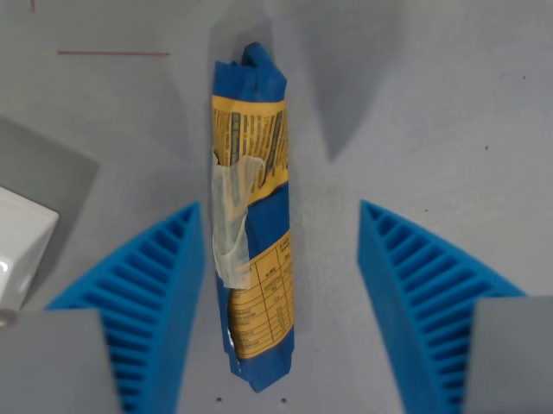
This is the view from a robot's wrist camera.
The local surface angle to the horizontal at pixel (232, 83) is 45°.
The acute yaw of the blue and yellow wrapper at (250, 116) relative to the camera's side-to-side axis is 88°.
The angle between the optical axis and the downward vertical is 25°.
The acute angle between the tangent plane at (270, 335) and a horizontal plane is 37°.
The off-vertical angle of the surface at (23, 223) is 1°.
